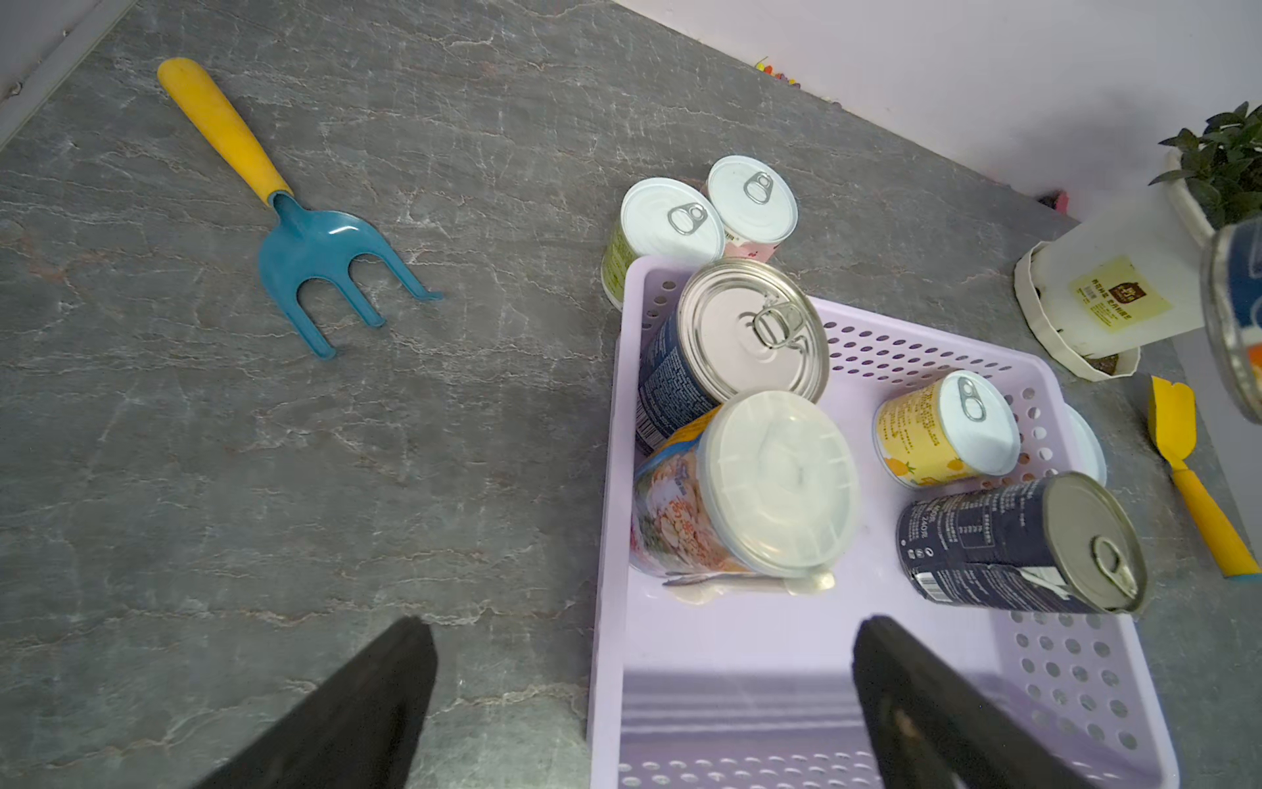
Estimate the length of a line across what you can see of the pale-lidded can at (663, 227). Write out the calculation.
Physical span ≈ 8.5 cm
Opposite edges: (602, 259), (711, 203)
Span in the image = √((711 − 602)² + (259 − 203)²) = 123 px
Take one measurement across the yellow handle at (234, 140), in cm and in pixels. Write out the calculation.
Physical span ≈ 10.0 cm
Opposite edges: (168, 59), (275, 191)
Span in the image = √((275 − 168)² + (191 − 59)²) = 170 px
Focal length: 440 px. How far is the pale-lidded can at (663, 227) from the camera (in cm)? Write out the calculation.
Depth = focal length × physical span / span in the image = 440 × 8.5 / 123 = 30.4 cm
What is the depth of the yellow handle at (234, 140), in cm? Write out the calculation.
Depth = focal length × physical span / span in the image = 440 × 10.0 / 170 = 25.9 cm
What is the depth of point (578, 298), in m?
0.329
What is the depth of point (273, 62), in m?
0.318
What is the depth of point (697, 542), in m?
0.177
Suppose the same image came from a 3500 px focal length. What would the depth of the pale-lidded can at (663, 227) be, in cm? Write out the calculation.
Depth = focal length × physical span / span in the image = 3500 × 8.5 / 123 = 241.9 cm
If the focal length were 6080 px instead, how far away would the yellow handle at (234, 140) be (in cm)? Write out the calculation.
Depth = focal length × physical span / span in the image = 6080 × 10.0 / 170 = 357.6 cm
